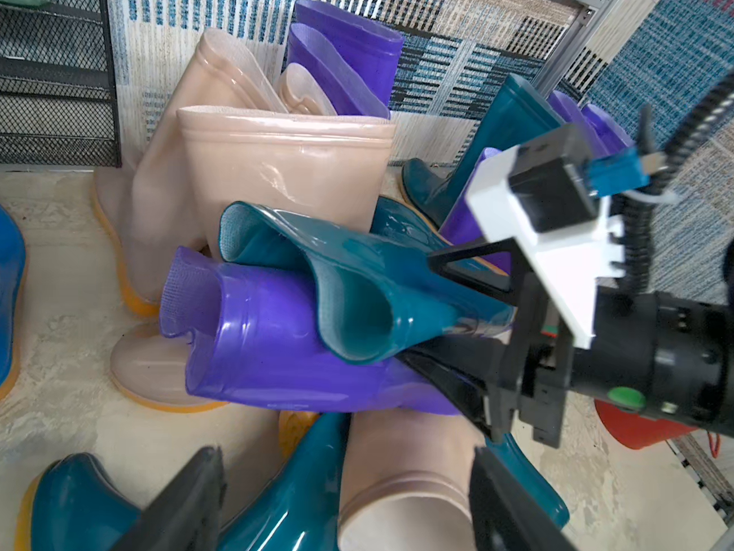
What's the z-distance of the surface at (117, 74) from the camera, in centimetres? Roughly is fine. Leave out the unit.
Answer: 47
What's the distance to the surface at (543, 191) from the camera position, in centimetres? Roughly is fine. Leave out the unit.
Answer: 15
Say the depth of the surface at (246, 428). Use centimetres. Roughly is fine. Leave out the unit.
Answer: 41
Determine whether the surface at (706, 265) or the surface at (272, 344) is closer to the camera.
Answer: surface at (272, 344)
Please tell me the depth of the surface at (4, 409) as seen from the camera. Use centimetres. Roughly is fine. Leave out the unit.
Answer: 34
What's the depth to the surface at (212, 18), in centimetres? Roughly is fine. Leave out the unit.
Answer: 48
